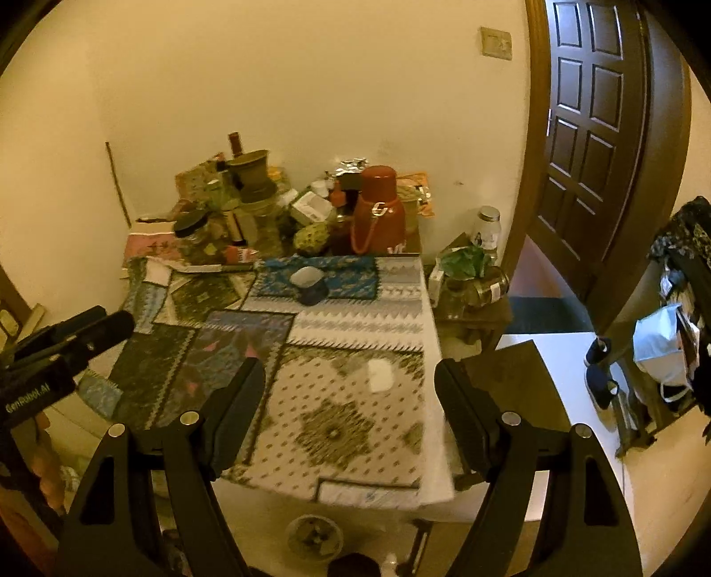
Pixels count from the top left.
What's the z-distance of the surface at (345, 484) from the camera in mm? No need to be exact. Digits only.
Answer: 268
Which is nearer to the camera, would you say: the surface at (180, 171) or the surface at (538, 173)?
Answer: surface at (538, 173)
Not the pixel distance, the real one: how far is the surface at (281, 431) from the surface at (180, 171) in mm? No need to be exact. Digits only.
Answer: 896
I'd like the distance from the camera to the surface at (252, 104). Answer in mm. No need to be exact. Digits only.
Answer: 594
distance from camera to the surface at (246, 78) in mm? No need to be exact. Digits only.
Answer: 536
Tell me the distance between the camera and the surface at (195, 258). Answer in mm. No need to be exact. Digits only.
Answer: 570
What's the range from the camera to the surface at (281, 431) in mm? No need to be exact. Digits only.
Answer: 330
